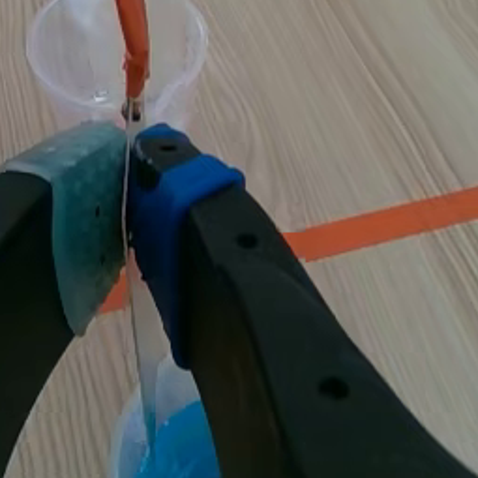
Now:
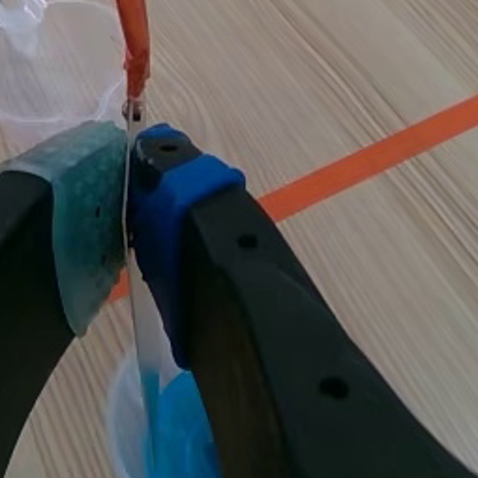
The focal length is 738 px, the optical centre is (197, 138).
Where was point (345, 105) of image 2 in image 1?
[403, 153]
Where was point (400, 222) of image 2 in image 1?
[440, 288]
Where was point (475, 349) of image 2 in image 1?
out of view
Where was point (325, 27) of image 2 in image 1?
[394, 65]
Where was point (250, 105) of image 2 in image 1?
[303, 131]
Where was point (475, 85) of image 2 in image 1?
out of view
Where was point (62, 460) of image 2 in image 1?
[42, 468]
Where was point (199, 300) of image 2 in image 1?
on the gripper
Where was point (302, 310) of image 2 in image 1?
on the gripper
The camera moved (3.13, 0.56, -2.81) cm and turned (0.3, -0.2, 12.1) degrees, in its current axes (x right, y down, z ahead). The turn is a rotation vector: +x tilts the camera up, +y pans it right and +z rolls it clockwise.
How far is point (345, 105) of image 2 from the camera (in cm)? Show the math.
Match in image 1: (403, 153)
Lens distortion: small
With the camera's turn undone = (403, 153) rotated by (-0.3, 0.2, -12.1) degrees = (405, 113)
Shift in x = 405 - 345 = 60 px
Pixels from centre = 405 - 197 = 208 px
Depth = (focal length · move right - pixels from centre · move ahead) / shift = (738 · 3.13 - 208 · (-2.81)) / 60 = (2309.94 - (-584.48)) / 60 = 2894.42 / 60 = 48.2 cm
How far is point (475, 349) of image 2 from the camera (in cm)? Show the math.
Match in image 1: out of view, so can't triangulate
Estimated depth ≈ 38.1 cm
